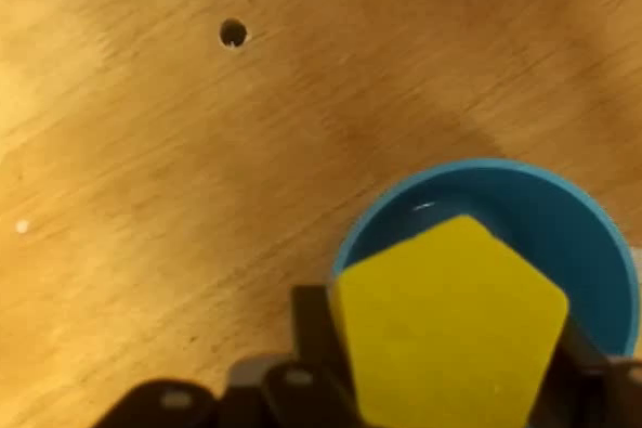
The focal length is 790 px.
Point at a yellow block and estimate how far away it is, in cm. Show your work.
Position in the image: (447, 309)
Opposite edges: (332, 288), (546, 368)
Size in pixels = sqrt((546 - 332)**2 + (368 - 288)**2) = 228 px
True size ~ 4.0 cm
Distance = focal length * true size / size in pixels = 790 * 4.0 / 228 = 13.9 cm
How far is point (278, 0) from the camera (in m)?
0.281
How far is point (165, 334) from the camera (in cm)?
29.9
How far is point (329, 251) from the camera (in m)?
0.291
